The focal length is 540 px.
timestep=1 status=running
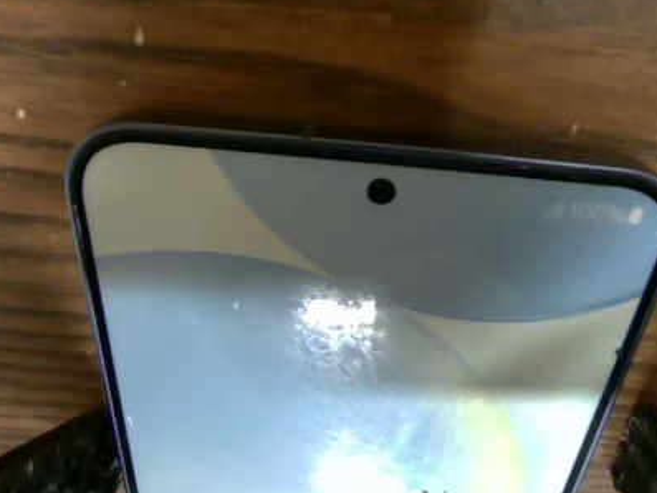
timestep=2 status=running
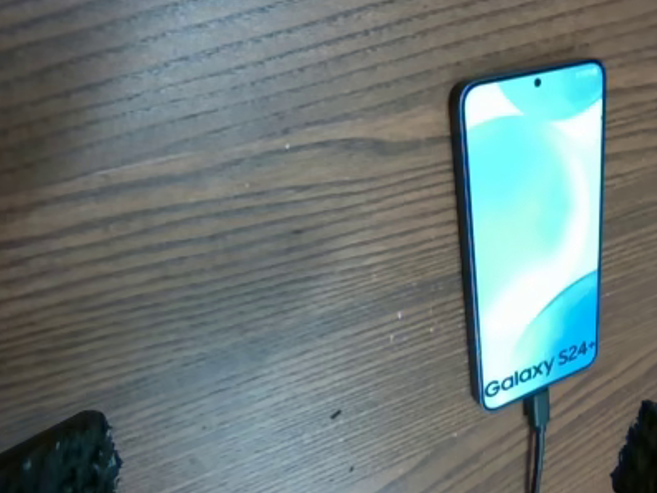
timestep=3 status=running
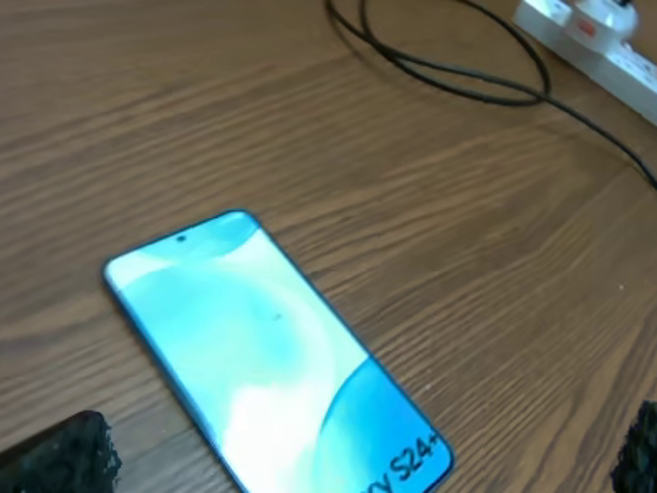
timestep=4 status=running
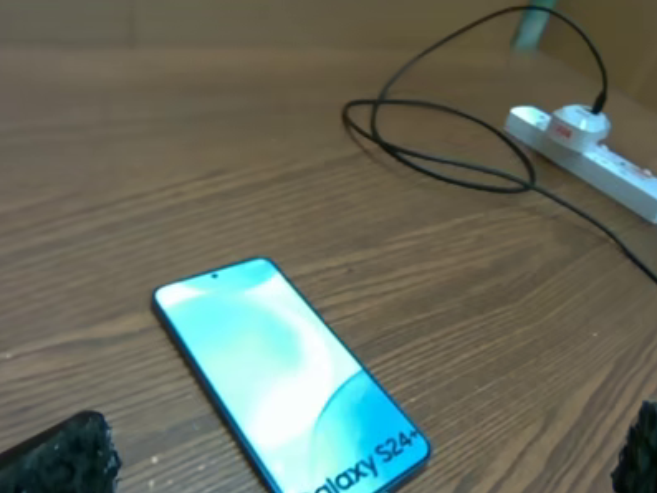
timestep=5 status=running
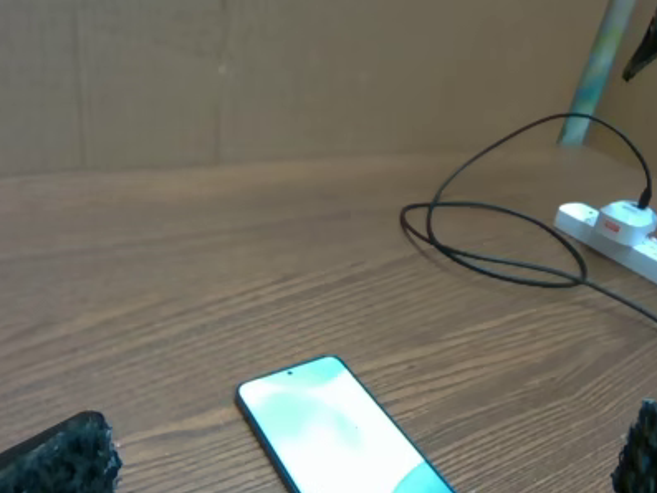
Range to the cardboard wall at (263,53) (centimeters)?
approximately 63.6 cm
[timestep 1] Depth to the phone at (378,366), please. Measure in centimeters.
approximately 8.2 cm
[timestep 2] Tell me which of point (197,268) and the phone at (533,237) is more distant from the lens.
the phone at (533,237)
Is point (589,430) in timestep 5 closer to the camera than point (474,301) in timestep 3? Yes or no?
no
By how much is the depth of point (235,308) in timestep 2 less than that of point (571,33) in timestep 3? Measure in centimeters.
27.0 cm
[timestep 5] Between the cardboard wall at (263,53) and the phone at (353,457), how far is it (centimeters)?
approximately 48.9 cm
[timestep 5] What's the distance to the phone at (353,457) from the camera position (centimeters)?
approximately 29.8 cm
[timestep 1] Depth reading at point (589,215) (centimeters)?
approximately 6.8 cm
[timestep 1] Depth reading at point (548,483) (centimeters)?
approximately 9.2 cm
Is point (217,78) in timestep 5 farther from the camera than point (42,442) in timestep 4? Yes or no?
yes
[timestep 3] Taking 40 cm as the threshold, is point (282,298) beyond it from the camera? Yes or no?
no
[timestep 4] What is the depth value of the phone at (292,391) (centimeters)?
approximately 26.5 cm
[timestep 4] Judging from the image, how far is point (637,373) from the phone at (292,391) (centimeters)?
approximately 23.3 cm
